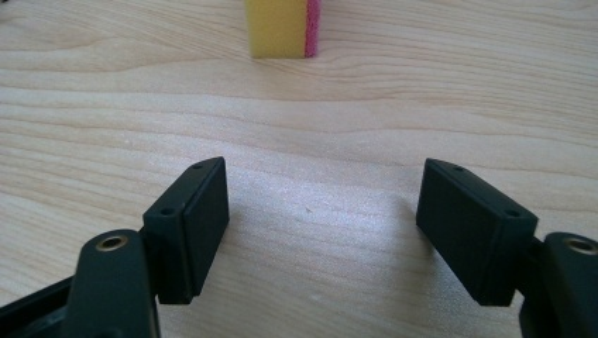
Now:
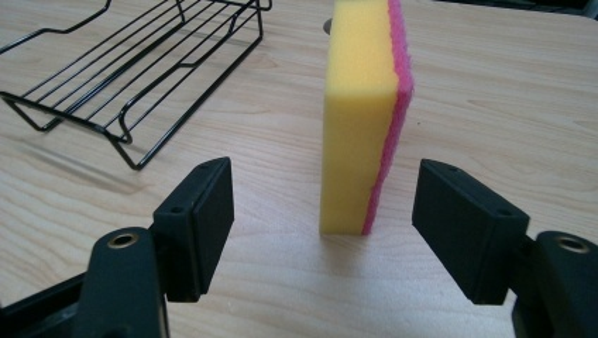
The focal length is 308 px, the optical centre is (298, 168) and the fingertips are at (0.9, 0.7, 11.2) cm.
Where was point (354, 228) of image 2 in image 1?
[294, 54]
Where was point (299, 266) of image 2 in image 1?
[224, 93]
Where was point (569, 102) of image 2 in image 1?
out of view
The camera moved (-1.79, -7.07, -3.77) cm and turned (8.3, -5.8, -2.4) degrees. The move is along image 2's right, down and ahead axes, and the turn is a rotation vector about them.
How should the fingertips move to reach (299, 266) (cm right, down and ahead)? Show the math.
Match in image 1: (224, 93)
Lens distortion: small
With the camera's turn undone = (224, 93) rotated by (-8.3, 5.8, 2.4) degrees = (260, 138)
Shift in y = 138 - 266 = -128 px
Pixels from centre = 138 - 168 = -30 px
Depth = (focal length · move down - pixels from centre · move ahead) / shift = (308 · (-7.07) - (-30) · (-3.77)) / (-128) = (-2177.56 - 113.1) / (-128) = -2290.66 / (-128) = 17.9 cm
Right of the camera = (x - centre x) · depth / focal length = (299 - 298) · 17.9 / 308 = 0.1 cm
Down from the camera = (y - centre y) · depth / focal length = (266 - 168) · 17.9 / 308 = 5.7 cm
Offset = (right, down, depth) - fingertips = (0.1, 5.7, 17.9) - (0.9, 0.7, 11.2) = (-0.8, 5.0, 6.7) cm
Is that point where the fingertips would close? no
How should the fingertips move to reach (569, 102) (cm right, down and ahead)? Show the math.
Match in image 1: out of view, so can't triangulate
Depth ≈ 24.5 cm
Right of the camera ≈ 21.8 cm
Down from the camera ≈ -5.4 cm
Offset = (right, down, depth) - fingertips = (21.8, -5.4, 24.5) - (0.9, 0.7, 11.2) = (20.9, -6.1, 13.3) cm
Is that point where the fingertips would close? no
